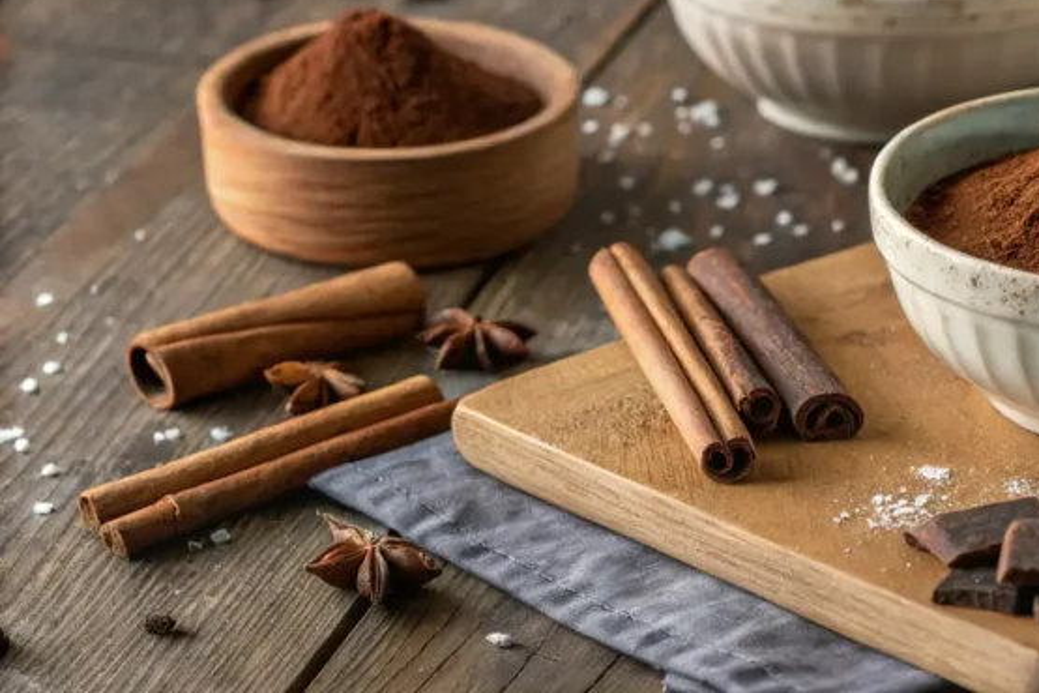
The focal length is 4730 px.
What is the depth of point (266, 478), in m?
1.025
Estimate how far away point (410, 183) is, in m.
1.131
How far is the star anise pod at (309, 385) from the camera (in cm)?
107.1
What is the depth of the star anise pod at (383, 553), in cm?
99.5
